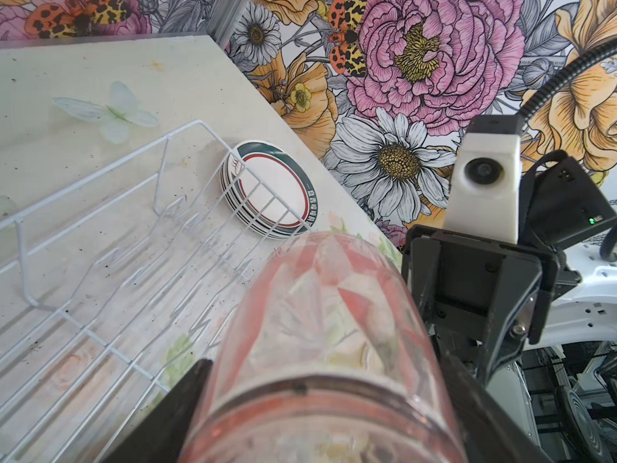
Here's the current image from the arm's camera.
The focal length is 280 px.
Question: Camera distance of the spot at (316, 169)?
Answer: 67.7 cm

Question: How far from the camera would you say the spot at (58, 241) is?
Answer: 31.1 cm

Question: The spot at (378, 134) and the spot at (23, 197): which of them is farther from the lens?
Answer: the spot at (378, 134)

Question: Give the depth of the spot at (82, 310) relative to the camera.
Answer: 30.0 cm

